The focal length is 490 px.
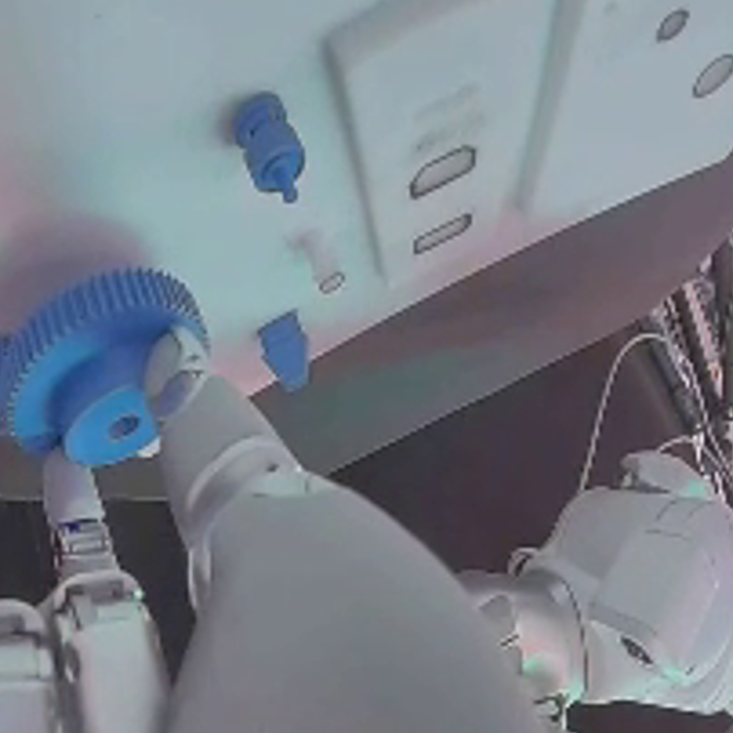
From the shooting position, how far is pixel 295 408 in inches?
14.07

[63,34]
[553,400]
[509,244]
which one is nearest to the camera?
[63,34]

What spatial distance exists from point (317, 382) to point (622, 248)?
0.768 feet

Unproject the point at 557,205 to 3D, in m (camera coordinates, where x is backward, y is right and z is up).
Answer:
(-0.231, 0.090, 0.063)

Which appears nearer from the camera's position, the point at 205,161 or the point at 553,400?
the point at 205,161

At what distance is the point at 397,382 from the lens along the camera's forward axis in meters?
0.423

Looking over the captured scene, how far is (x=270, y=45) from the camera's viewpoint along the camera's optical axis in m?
0.106

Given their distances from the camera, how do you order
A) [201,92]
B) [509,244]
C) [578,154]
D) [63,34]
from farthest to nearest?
[509,244]
[578,154]
[201,92]
[63,34]

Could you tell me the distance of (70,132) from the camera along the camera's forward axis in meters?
0.093

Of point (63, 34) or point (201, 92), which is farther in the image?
point (201, 92)

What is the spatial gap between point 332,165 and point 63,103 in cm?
8.2

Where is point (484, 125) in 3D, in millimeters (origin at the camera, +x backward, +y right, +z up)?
(-157, 39, 62)

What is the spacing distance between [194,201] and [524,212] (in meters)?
0.151

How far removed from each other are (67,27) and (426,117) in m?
0.094

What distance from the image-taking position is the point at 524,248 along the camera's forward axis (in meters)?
0.277

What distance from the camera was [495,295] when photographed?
33.2cm

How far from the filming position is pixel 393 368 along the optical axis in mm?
380

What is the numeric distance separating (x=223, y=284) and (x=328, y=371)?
0.150 meters

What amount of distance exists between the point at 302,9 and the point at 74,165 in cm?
5.8

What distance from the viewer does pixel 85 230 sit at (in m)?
0.119

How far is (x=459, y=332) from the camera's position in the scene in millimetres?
366

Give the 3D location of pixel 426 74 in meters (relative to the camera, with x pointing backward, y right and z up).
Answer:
(-0.126, 0.018, 0.061)
